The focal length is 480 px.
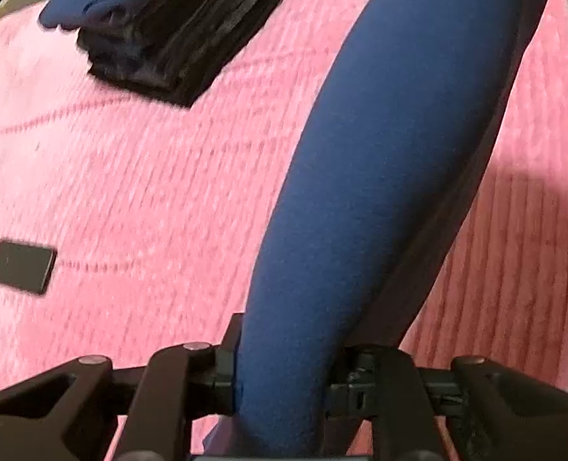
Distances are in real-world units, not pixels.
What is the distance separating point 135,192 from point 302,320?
0.582 m

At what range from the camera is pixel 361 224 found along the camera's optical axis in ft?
0.338

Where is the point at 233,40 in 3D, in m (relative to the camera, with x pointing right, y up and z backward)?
(-0.075, 0.281, -0.670)

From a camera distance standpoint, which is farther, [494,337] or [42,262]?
[42,262]

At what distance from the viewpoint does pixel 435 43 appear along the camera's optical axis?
99mm

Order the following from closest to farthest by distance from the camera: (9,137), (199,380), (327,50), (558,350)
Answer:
(199,380), (558,350), (327,50), (9,137)

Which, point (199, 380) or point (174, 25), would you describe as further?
point (174, 25)

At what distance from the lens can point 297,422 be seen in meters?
0.101

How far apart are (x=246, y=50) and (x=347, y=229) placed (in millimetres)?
628

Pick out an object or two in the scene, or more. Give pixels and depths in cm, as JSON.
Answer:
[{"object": "pink ribbed plush blanket", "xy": [98, 163], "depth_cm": 69.4}, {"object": "navy blue fleece garment", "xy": [355, 163], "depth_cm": 10.4}, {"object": "small flat black rectangle", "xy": [23, 264], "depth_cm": 67.1}]

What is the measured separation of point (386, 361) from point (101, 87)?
2.675 feet

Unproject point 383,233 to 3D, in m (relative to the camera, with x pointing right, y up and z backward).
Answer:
(0.022, -0.001, -0.104)

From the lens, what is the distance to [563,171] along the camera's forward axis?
41.5 cm

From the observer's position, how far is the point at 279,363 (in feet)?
0.328

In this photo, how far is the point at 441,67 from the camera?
0.098m

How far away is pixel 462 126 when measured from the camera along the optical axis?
104 millimetres

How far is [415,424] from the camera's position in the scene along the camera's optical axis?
0.239 ft

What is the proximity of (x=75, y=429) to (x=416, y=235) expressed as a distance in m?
0.085
